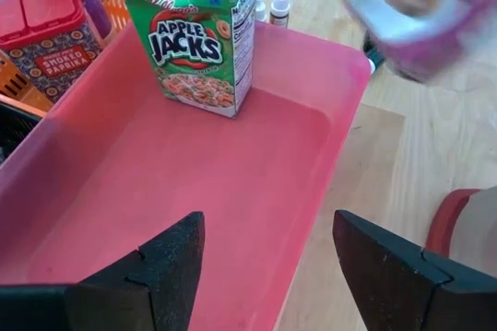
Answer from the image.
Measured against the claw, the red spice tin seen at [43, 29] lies left.
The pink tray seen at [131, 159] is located 7.0 inches from the end effector's fingertips.
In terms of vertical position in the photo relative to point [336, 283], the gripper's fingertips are further up.
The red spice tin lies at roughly 8.3 inches from the camera.
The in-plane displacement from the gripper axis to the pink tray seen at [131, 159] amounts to 4.0 inches to the left and 0.9 inches down.
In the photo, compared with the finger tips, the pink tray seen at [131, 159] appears higher.
